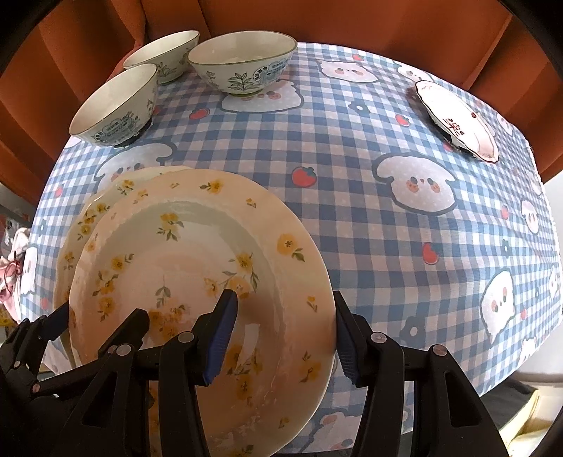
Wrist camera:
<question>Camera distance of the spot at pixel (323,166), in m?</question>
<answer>0.193 meters</answer>
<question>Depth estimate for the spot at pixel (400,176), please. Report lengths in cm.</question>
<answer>19.3 centimeters</answer>
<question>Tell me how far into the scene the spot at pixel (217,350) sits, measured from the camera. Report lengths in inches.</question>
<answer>3.0 inches</answer>
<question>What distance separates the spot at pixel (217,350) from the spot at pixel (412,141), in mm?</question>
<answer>288 millimeters</answer>
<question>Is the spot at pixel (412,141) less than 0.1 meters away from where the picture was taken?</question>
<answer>Nope</answer>
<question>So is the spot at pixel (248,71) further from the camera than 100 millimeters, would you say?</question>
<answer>Yep</answer>
